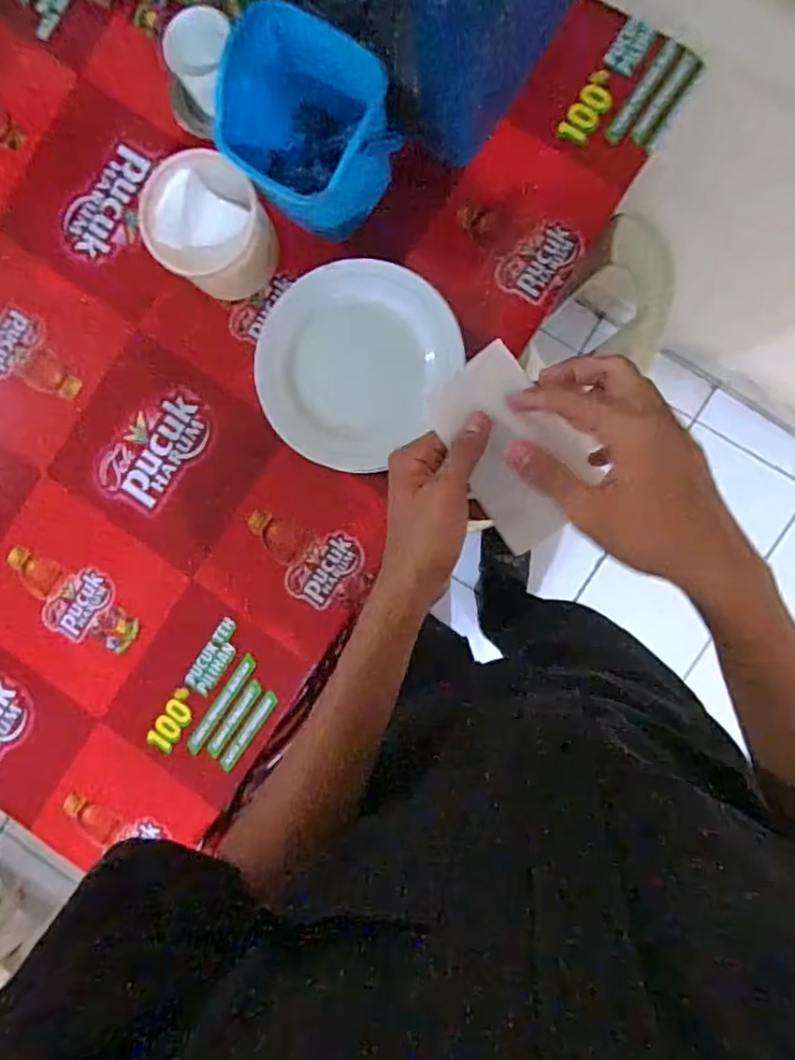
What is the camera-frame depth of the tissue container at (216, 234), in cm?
71.4
